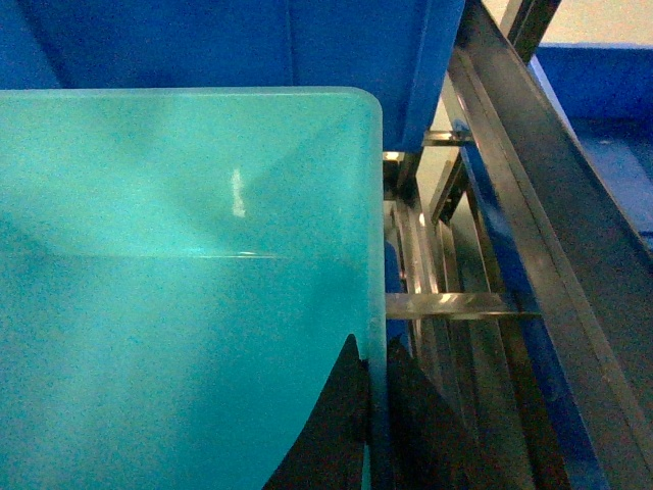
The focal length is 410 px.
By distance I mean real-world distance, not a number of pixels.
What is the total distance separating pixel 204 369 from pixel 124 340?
0.151 feet

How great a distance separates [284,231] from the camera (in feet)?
0.702

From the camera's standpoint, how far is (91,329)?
0.210 m

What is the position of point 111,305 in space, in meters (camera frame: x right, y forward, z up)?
(-0.119, 0.216, -0.029)

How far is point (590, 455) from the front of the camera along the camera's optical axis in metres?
0.233

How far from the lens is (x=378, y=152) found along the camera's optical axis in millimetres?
140

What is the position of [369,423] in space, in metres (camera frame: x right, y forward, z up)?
(0.007, 0.088, -0.037)

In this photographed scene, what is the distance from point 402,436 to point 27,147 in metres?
0.194

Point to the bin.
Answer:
(185,256)

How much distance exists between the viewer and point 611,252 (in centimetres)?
27.1

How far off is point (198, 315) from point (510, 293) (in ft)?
0.880

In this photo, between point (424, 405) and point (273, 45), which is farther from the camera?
point (273, 45)

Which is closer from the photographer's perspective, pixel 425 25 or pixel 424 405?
pixel 424 405

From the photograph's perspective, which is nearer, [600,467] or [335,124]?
[335,124]

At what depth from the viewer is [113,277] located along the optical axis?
0.738 feet

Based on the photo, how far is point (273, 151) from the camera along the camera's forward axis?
17.4cm

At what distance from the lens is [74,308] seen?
0.711 ft

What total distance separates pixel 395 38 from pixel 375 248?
24.4 centimetres
